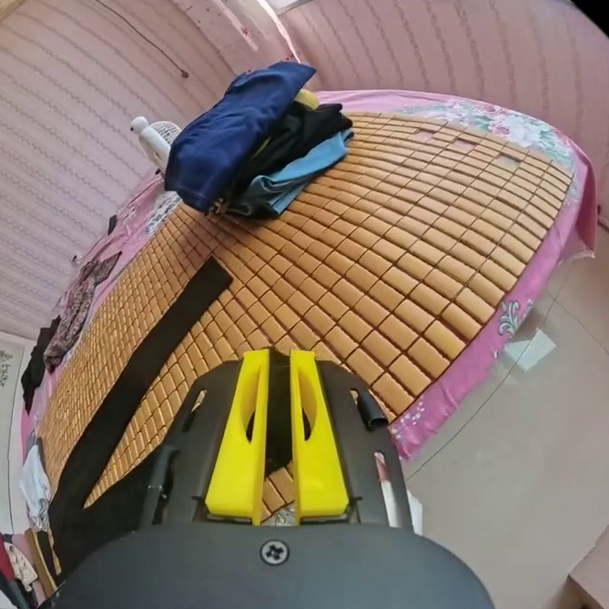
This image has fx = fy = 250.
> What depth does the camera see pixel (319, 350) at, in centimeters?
25.4 centimeters.
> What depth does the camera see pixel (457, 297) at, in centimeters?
21.3 centimeters.
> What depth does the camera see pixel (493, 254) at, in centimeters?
21.5 centimeters.
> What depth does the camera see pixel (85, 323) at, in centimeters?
68.7 centimeters.
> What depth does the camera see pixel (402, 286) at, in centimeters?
24.5 centimeters.
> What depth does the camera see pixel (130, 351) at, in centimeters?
43.2 centimeters.
